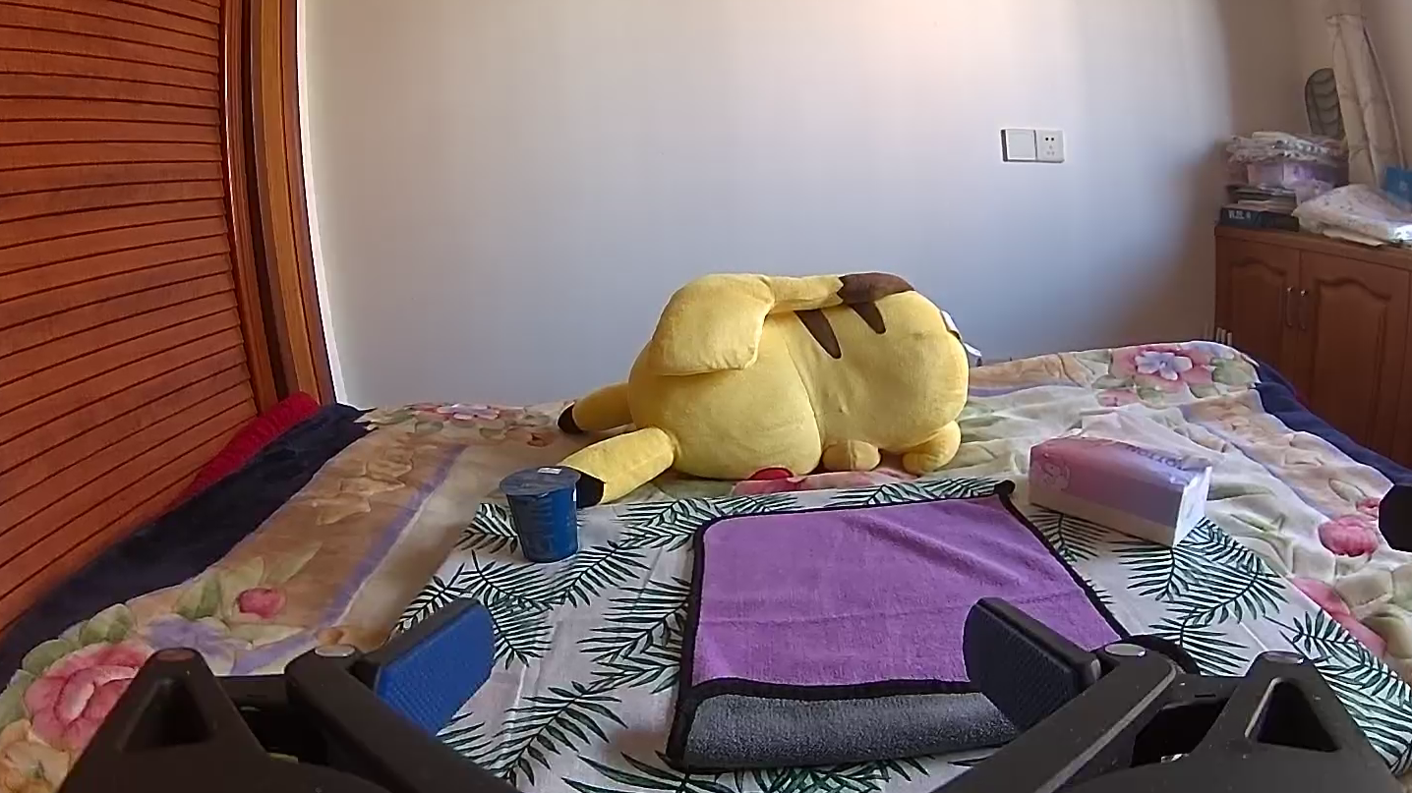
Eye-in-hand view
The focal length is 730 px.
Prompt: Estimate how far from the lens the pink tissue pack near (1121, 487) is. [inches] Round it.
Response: I'd say 22 inches.

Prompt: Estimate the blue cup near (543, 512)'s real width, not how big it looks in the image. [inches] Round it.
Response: Roughly 2 inches.

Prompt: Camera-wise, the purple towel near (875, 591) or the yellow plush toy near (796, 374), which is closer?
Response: I'd say the purple towel.

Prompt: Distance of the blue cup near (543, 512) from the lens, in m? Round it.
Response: 0.58 meters from the camera.

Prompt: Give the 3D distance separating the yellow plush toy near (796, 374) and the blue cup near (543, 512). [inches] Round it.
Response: 13 inches or so.

